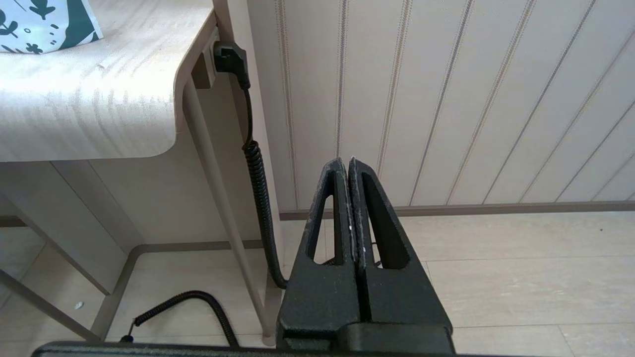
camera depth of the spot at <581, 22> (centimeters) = 58
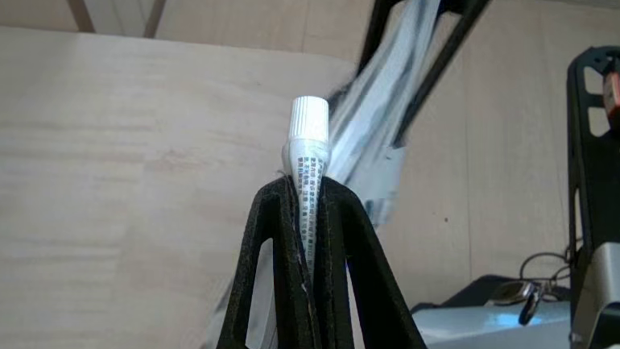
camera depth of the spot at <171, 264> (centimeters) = 25
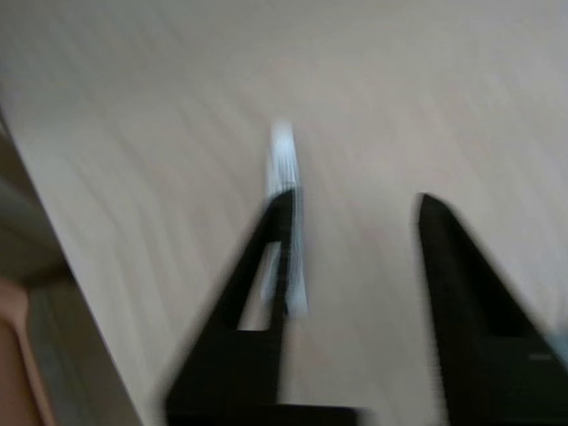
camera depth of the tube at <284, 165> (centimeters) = 18
